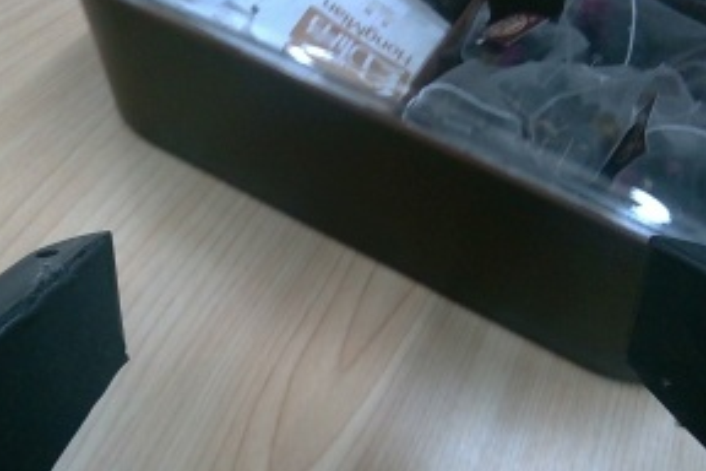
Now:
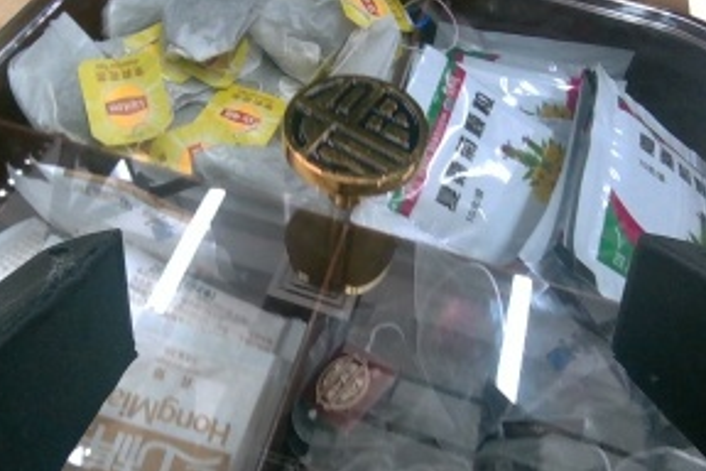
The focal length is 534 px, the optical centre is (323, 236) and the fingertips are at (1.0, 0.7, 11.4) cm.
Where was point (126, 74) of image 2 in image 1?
out of view
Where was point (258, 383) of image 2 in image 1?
[432, 42]
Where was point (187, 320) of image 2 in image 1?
out of view
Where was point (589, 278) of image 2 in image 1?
out of view
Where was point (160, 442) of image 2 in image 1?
[365, 48]
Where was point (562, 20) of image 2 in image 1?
out of view
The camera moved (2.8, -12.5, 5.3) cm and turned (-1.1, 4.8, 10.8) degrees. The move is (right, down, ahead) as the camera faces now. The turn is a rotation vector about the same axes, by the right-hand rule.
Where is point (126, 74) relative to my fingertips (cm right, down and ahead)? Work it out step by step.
Match in image 1: out of view, so can't triangulate
Depth by eye ≈ 19.0 cm
Right of the camera = (x - centre x) × depth / focal length = (126 - 323) × 19.0 / 534 = -7.0 cm
Down from the camera = (y - centre y) × depth / focal length = (74 - 236) × 19.0 / 534 = -5.8 cm
From the fingertips = (right, down, depth) - fingertips = (-7.0, -5.8, 19.0) - (1.0, 0.7, 11.4) = (-8.0, -6.5, 7.6) cm
If I closed now, would that point be between the fingertips? no
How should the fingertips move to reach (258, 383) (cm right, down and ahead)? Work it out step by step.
Match in image 1: (432, 42)
Lens distortion: small
With the camera's turn undone = (432, 42) rotated by (1.1, -4.8, -10.8) degrees = (348, 20)
Disparity in y = 20 - 383 = -363 px
Pixels from centre = 20 - 236 = -216 px
Depth = (focal length × move down - pixels from centre × move ahead) / disparity = (534 × (-12.5) - (-216) × 5.3) / (-363) = (-6675 - (-1144.8)) / (-363) = -5530.2 / (-363) = 15.2 cm
Right of the camera = (x - centre x) × depth / focal length = (258 - 323) × 15.2 / 534 = -1.9 cm
Down from the camera = (y - centre y) × depth / focal length = (383 - 236) × 15.2 / 534 = 4.2 cm
From the fingertips = (right, down, depth) - fingertips = (-1.9, 4.2, 15.2) - (1.0, 0.7, 11.4) = (-2.9, 3.5, 3.8) cm
If I closed now, would that point be between the fingertips? no
